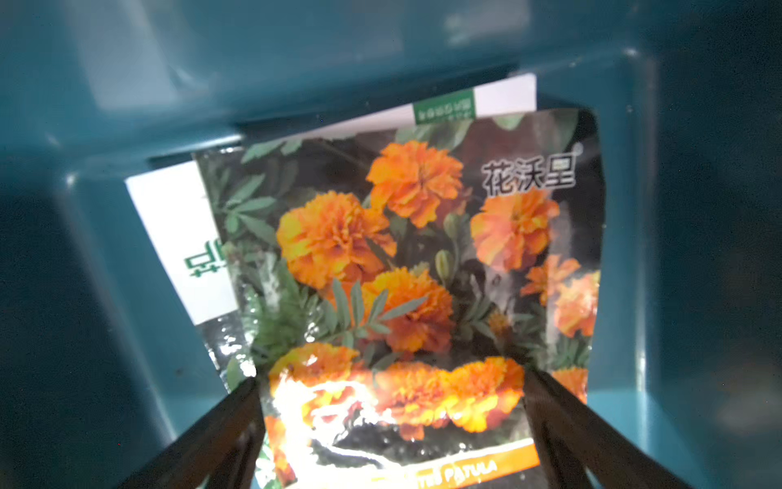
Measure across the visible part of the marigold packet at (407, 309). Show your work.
True span: about 10.9 cm
Opposite edges: (257, 327), (598, 287)
Span in pixels = sqrt((598 - 257)^2 + (327 - 287)^2) = 343 px
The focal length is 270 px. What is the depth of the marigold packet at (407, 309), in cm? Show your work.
Depth = focal length * true span / span in pixels = 270 * 10.9 / 343 = 8.6 cm
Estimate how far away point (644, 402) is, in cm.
10.0
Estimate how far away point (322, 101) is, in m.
0.081
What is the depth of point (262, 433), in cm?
9.3
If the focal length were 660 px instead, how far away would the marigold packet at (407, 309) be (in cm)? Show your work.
Depth = focal length * true span / span in pixels = 660 * 10.9 / 343 = 21.0 cm
